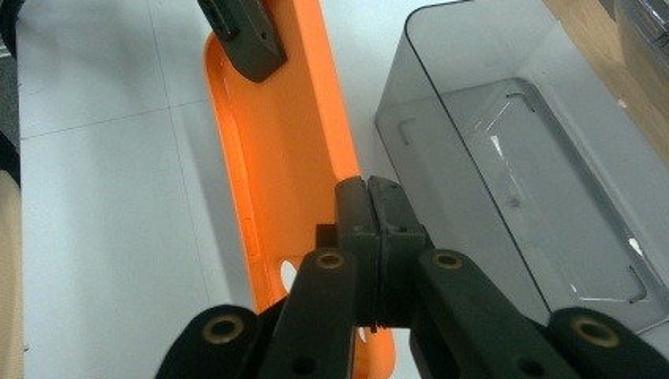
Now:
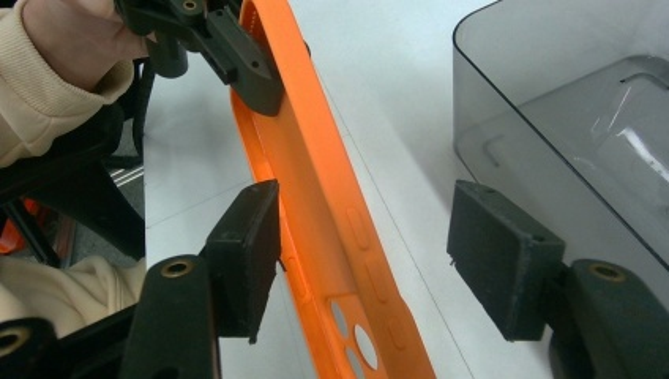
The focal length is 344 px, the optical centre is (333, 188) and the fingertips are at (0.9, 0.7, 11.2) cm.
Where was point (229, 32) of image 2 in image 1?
out of view
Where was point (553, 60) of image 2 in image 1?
[467, 64]
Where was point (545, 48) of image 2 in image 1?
[465, 53]
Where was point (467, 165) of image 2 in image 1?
[383, 138]
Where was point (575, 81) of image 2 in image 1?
[475, 85]
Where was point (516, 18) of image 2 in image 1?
[454, 21]
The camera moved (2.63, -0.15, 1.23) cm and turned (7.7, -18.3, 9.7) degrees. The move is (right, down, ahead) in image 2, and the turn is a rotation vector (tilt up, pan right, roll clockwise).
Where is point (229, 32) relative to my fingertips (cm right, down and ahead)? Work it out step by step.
In image 1: out of view, so can't triangulate
Depth ~ 12.6 cm
Right of the camera = (x - centre x) * depth / focal length = (229 - 333) * 12.6 / 344 = -3.8 cm
Down from the camera = (y - centre y) * depth / focal length = (32 - 188) * 12.6 / 344 = -5.7 cm
From the fingertips = (right, down, depth) - fingertips = (-3.8, -5.7, 12.6) - (0.9, 0.7, 11.2) = (-4.7, -6.4, 1.4) cm
Is that point where the fingertips would close? no
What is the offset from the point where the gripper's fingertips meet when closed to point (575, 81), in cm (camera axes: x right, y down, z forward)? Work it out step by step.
In image 1: (475, 85)
Lens distortion: small, but there's too little parallax to triangulate reliably
Depth ~ 25.8 cm
Right of the camera ~ 18.3 cm
Down from the camera ~ -8.1 cm
From the fingertips = (right, down, depth) - fingertips = (18.3, -8.1, 25.8) - (0.9, 0.7, 11.2) = (17.4, -8.8, 14.6) cm
Is that point where the fingertips would close? no
